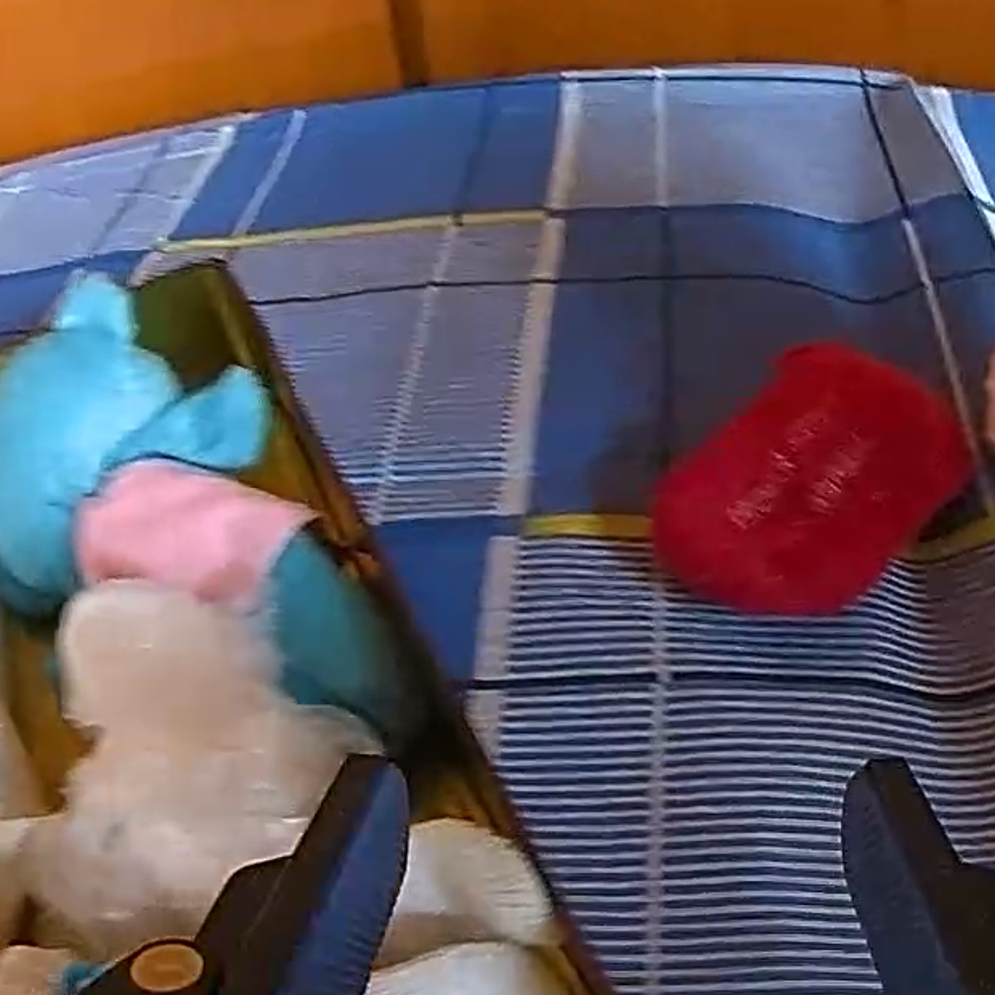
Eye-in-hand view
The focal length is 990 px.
Q: If the gripper is at the image centre, which way, right or left, must it move in the image to reach the pouch?
A: Right.
Q: To put a marker next to the blue plush at column 69, row 437 on the side nearest the pouch, should it go on the left or right of the blue plush at column 69, row 437 in the photo?
A: Right.
